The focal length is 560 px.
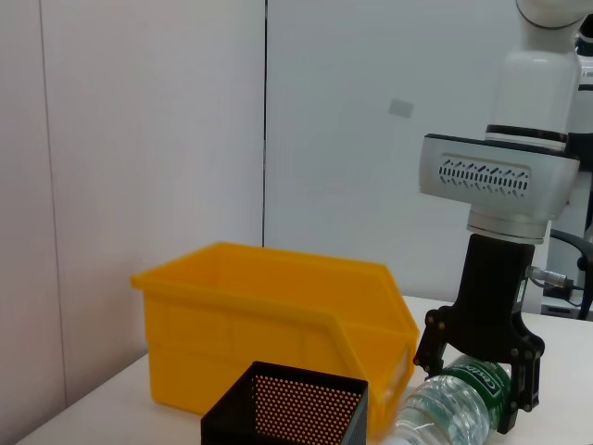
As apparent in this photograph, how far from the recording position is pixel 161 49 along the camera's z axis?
59.5cm

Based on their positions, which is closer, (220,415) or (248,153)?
(220,415)

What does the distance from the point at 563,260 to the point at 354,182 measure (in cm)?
189.0

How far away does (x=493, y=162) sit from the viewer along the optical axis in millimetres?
389

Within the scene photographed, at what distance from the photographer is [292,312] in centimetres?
41.3

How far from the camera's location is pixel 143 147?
58.3cm

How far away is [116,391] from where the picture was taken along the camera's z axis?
1.717 feet

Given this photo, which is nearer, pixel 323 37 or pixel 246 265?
pixel 246 265

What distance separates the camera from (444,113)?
75.4cm

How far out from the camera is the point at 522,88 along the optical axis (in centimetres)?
39.9

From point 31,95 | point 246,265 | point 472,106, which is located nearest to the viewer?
point 31,95

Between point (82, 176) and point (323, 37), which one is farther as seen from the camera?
point (323, 37)

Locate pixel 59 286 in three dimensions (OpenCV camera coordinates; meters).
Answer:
(-0.202, 0.054, 0.499)

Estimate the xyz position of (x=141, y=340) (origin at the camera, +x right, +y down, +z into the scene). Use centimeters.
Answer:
(-16.2, 12.6, 61.8)

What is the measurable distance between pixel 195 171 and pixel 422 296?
0.370 meters

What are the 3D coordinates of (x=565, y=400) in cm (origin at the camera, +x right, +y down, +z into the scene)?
(25.4, 16.2, 52.5)

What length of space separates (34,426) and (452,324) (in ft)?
1.187

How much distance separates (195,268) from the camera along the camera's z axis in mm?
545

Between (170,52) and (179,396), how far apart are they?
1.167 ft

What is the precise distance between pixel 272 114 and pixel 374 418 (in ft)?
1.725

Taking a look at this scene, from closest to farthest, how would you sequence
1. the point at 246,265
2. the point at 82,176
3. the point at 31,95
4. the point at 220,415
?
1. the point at 220,415
2. the point at 31,95
3. the point at 82,176
4. the point at 246,265

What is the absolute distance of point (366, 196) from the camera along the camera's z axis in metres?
0.808

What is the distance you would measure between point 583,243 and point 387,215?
0.813 meters
